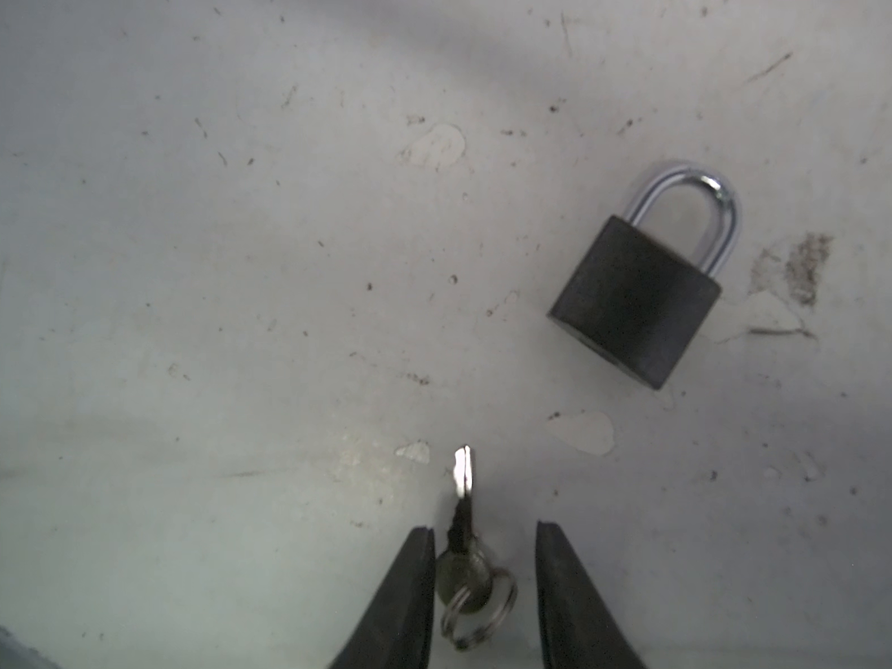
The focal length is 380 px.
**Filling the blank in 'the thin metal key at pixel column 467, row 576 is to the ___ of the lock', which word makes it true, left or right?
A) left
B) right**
A) left

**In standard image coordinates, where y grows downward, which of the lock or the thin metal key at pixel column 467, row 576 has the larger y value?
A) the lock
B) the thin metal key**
B) the thin metal key

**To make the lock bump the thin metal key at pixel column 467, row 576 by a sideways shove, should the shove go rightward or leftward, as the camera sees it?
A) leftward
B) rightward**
A) leftward

